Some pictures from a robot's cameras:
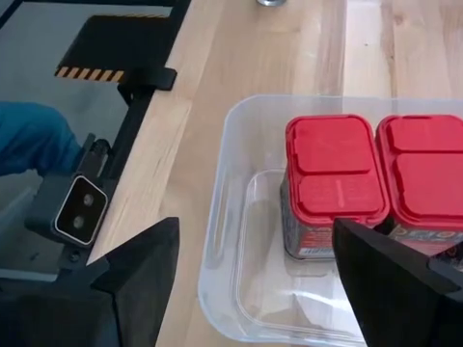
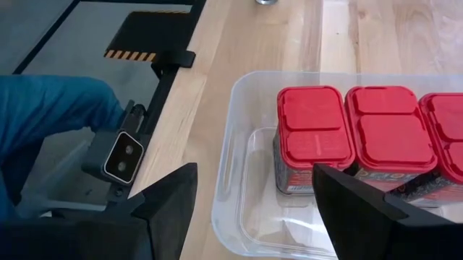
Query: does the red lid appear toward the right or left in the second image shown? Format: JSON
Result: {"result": "right"}
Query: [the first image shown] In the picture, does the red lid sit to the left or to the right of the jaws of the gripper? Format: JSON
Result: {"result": "right"}
